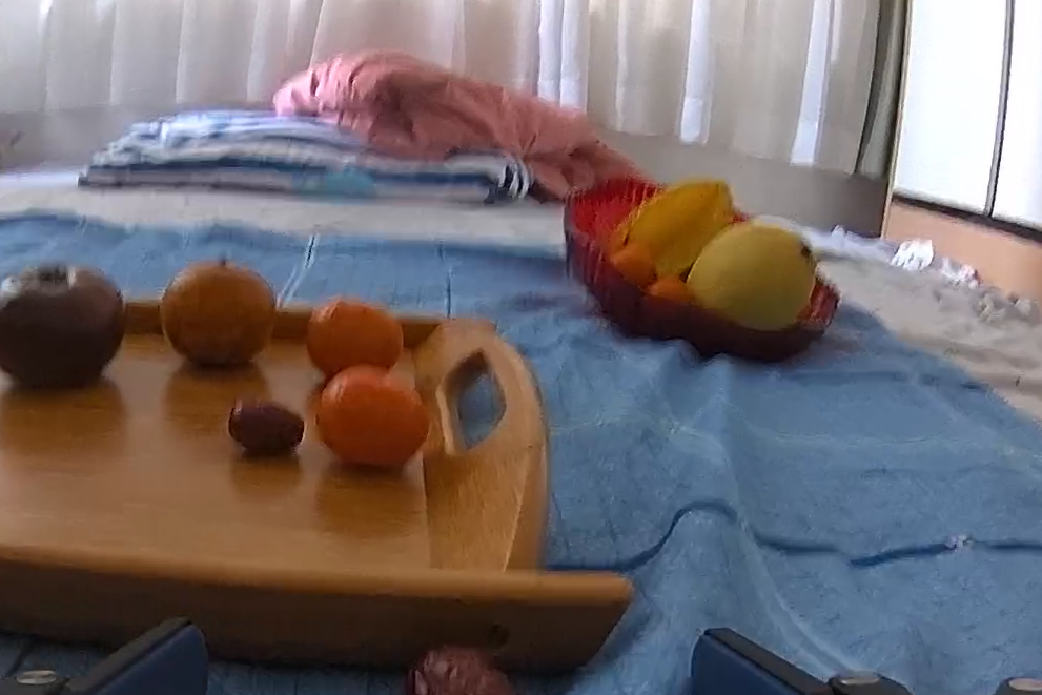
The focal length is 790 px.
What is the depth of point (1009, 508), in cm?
29.2
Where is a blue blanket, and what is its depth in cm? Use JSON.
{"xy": [855, 506], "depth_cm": 29.0}
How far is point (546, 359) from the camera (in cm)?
40.5
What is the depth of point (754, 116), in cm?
162.5
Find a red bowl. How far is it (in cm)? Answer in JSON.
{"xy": [597, 212], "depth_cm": 58.9}
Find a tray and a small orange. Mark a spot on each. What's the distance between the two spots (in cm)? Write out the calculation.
Tray: at (101, 511), depth ≈ 22.1 cm
Small orange: at (346, 330), depth ≈ 32.8 cm
Difference across the image ≈ 9.1 cm
Depth difference = 32.8 - 22.1 = 10.7 cm
Distance = √(difference across the image² + depth difference²) = √(9.1² + 10.7²) = 14.0 cm
